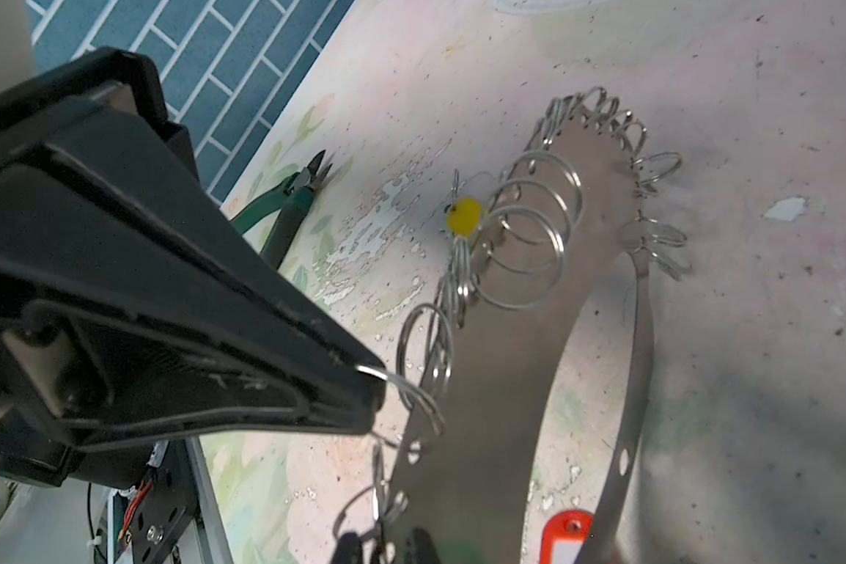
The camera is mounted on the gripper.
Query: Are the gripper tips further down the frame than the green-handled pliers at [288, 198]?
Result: Yes.
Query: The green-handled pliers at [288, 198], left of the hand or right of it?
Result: Left.
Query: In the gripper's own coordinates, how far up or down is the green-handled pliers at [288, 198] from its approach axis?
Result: Down 6.6 centimetres.
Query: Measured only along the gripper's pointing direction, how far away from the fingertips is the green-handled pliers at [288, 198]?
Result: 38.7 centimetres.
